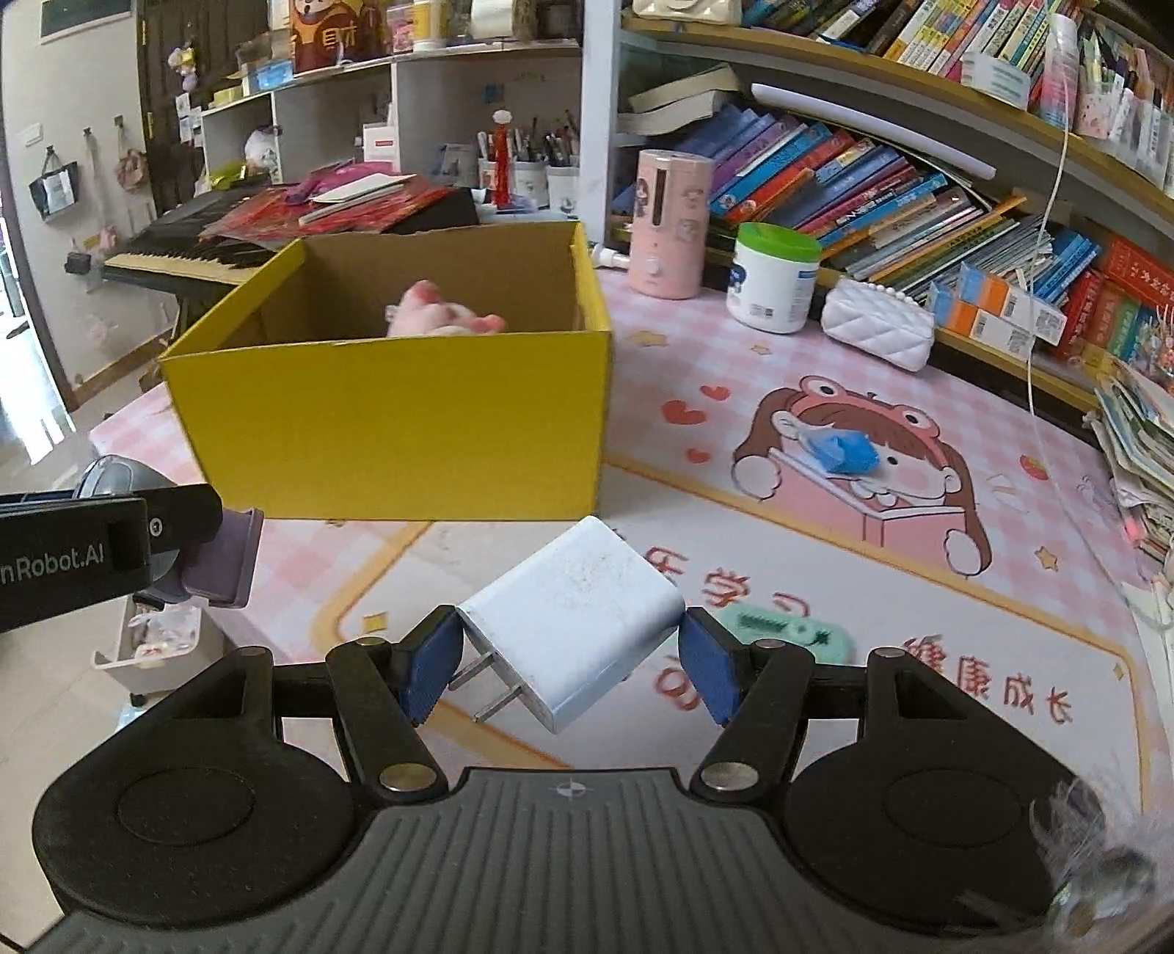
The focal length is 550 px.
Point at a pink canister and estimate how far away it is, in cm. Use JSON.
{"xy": [672, 221], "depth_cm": 51.3}
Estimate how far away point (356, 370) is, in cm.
23.8
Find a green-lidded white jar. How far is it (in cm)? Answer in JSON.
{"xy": [775, 276], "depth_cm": 48.2}
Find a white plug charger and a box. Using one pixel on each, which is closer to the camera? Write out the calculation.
White plug charger: pixel (580, 624), depth ≈ 13.0 cm
Box: pixel (389, 434), depth ≈ 26.4 cm
Depths: 13.0 < 26.4
Closer to the camera: white plug charger
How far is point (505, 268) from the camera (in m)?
0.411
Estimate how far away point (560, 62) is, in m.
0.772
